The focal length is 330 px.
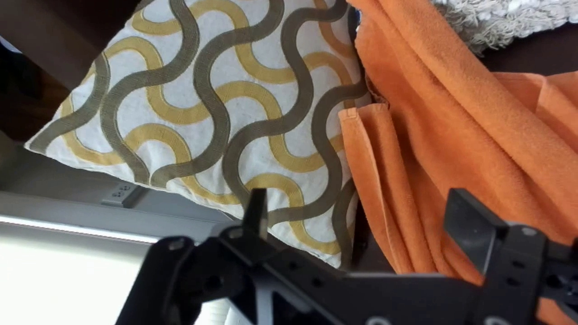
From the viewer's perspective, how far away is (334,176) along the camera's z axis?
45.6 cm

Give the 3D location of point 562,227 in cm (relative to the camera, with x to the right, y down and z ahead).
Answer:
(28.5, 6.7, 34.9)

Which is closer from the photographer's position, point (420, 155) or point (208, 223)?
point (420, 155)

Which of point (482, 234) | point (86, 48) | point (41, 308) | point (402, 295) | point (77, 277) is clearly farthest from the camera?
point (77, 277)

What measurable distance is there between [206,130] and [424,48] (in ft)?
0.944

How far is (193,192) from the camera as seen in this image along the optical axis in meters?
0.462

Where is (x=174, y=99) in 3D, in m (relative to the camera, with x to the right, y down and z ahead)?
(-0.149, -0.081, 0.420)

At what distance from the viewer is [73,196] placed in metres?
1.031

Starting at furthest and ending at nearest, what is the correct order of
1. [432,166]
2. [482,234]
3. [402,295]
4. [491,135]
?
[432,166], [491,135], [482,234], [402,295]

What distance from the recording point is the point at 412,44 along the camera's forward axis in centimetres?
41.0

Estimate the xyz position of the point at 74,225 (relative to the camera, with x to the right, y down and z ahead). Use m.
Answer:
(-0.557, 0.161, 0.852)

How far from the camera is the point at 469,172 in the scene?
398 mm

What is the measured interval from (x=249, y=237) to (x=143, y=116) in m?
0.359

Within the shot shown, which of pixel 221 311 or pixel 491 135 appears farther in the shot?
pixel 221 311

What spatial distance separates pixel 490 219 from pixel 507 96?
1.016 ft

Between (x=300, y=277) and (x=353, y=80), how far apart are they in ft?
1.447

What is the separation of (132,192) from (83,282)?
1.314ft

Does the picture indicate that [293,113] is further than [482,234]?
Yes

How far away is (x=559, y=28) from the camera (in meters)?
0.407

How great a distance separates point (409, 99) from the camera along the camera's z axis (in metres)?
0.447

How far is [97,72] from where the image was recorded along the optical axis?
1.387ft

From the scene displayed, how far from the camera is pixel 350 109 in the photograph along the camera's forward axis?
0.431m

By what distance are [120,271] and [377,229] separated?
23.33 inches
